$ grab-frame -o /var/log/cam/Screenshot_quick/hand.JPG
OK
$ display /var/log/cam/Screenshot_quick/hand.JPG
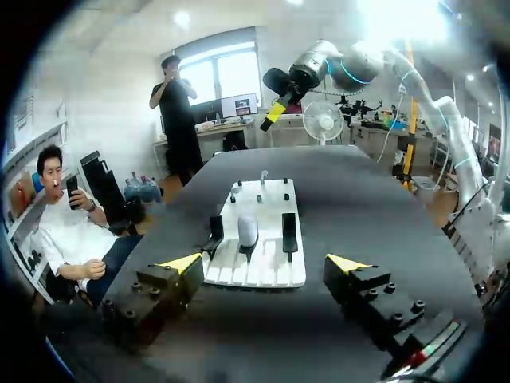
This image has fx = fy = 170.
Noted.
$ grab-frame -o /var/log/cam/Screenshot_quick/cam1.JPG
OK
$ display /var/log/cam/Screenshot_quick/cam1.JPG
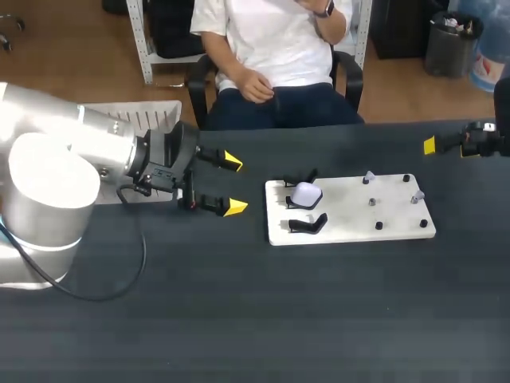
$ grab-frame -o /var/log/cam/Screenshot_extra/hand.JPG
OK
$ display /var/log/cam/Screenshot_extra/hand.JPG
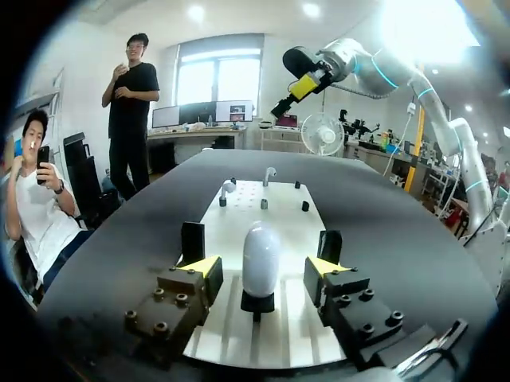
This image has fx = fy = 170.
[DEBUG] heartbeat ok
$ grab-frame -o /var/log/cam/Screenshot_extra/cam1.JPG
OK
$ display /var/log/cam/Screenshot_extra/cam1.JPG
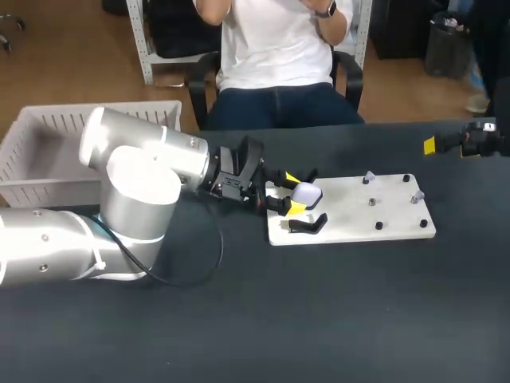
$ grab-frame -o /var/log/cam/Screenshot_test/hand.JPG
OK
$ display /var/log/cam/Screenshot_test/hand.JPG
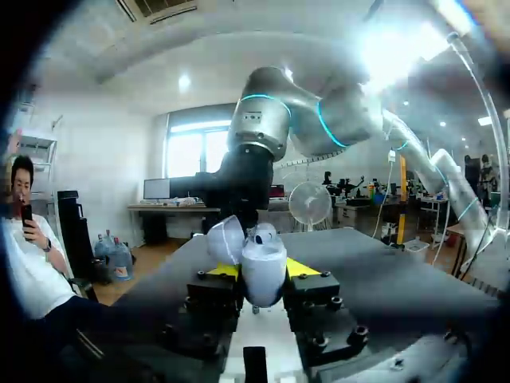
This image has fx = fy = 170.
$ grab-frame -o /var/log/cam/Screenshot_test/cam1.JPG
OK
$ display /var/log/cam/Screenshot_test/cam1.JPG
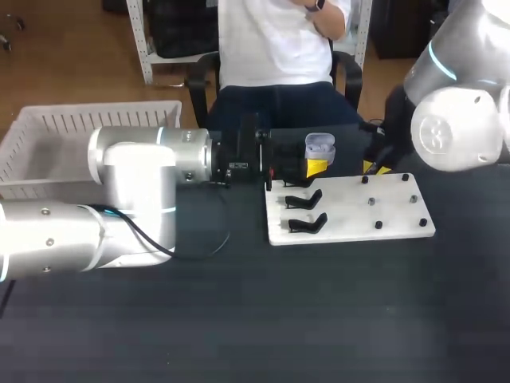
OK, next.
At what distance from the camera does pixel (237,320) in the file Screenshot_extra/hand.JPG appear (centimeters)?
9.3

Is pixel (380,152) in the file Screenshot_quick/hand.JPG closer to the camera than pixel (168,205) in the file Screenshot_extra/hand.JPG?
nope

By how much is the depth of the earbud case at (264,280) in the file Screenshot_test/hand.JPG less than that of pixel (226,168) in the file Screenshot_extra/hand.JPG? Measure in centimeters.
34.0

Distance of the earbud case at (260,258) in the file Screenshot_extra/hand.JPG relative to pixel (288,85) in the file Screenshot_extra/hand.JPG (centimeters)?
295.3

